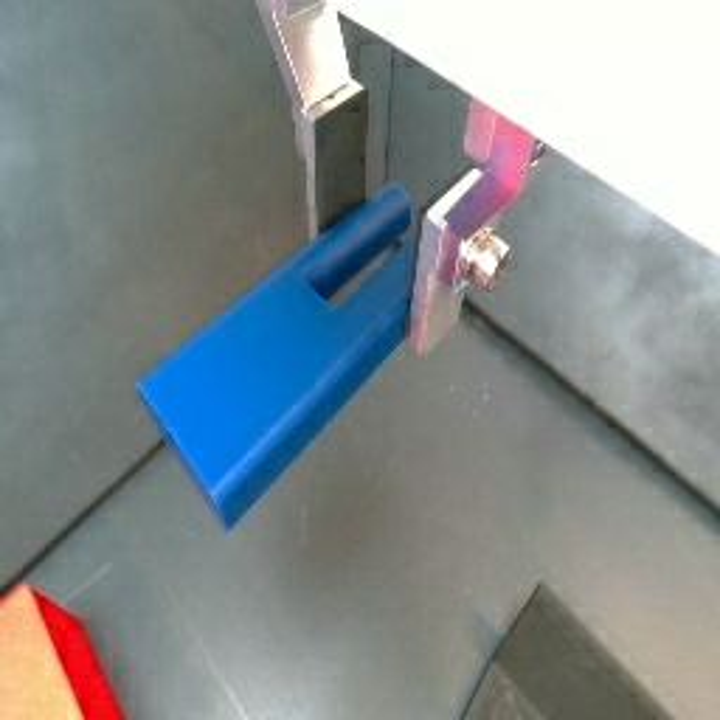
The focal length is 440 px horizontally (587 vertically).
the point at (x=147, y=127) range from camera = 267 millimeters
the point at (x=631, y=108) vs the point at (x=29, y=99) farther = the point at (x=29, y=99)
the point at (x=130, y=344) camera range = 266 millimeters
viewer distance to the point at (x=178, y=502) = 268 millimeters
the point at (x=718, y=336) depth (from camera) = 265 millimeters
the point at (x=201, y=105) depth value = 284 millimeters
the point at (x=147, y=127)–the point at (x=718, y=336) distance = 360 millimeters
